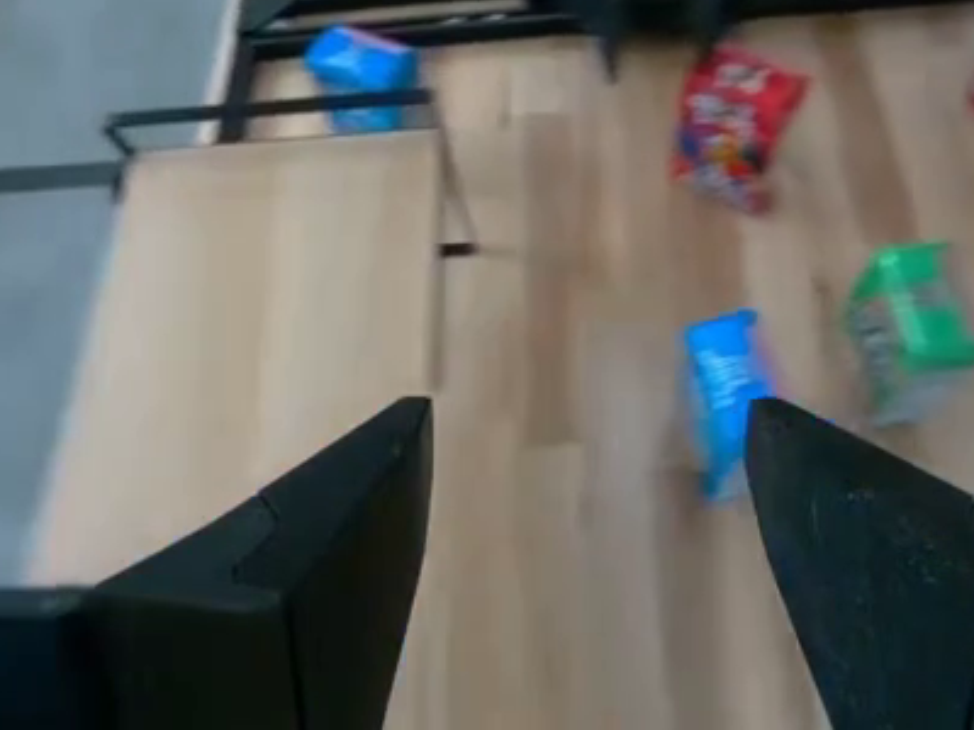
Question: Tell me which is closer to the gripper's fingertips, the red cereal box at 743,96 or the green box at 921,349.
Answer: The green box.

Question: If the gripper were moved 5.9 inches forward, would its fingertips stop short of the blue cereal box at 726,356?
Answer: Yes.

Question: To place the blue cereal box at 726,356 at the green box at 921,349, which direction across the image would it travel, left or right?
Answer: Right.

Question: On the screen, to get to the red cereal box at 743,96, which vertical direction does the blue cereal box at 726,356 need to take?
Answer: Up.

